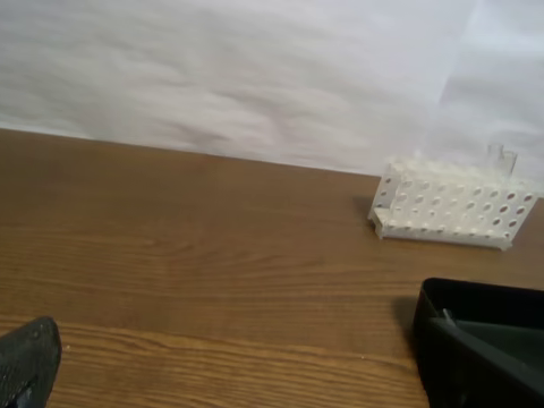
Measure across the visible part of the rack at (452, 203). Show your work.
Physical size ≈ 18.6 cm
Opposite edges: (378, 185), (535, 200)
Size in pixels = √((535 − 378)² + (200 − 185)²) = 158 px
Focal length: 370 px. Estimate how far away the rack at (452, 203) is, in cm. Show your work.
Depth = focal length × physical size / size in pixels = 370 × 18.6 / 158 = 43.6 cm
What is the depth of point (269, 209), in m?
0.506
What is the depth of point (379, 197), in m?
0.473
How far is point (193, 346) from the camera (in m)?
0.298
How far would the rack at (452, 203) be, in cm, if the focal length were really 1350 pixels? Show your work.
Depth = focal length × physical size / size in pixels = 1350 × 18.6 / 158 = 158.9 cm
